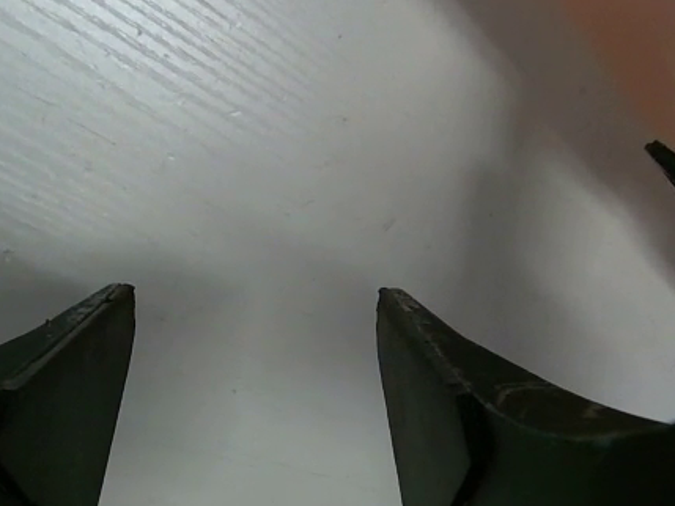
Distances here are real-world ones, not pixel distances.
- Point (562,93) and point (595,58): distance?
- I'd say 0.025 metres.
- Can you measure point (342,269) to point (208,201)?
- ~0.065 metres
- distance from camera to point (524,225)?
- It's roughly 0.300 metres from the lens.
